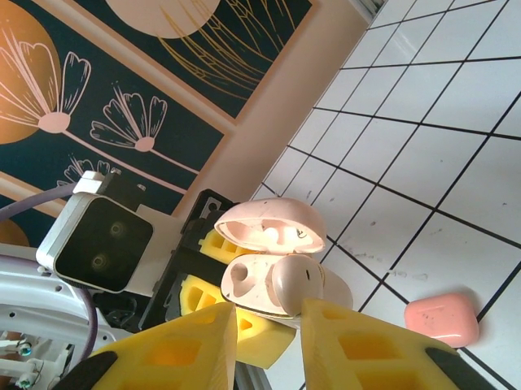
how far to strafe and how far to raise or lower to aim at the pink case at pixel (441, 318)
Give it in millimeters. Go 155 millimetres to the right and 145 millimetres down.
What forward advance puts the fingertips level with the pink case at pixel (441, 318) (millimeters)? 134 millimetres or so.
